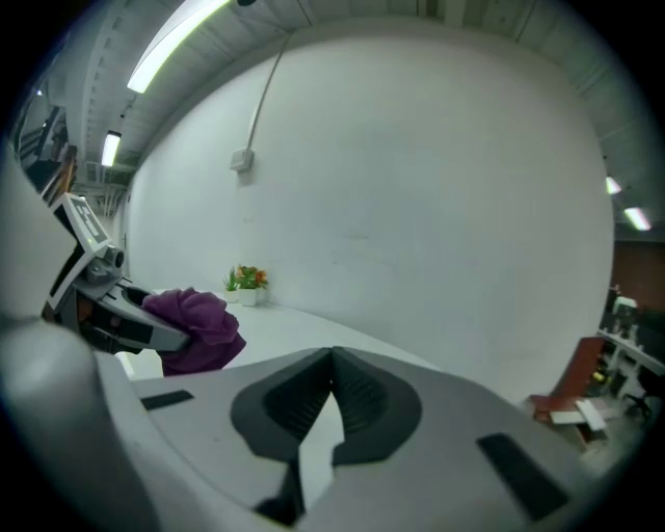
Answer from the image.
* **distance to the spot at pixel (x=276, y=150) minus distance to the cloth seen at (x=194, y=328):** 398 millimetres
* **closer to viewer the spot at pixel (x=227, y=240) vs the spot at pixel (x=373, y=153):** the spot at pixel (x=373, y=153)
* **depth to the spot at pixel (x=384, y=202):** 436 millimetres
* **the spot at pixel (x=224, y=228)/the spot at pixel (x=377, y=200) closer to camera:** the spot at pixel (x=377, y=200)
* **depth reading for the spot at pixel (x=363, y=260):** 472 millimetres
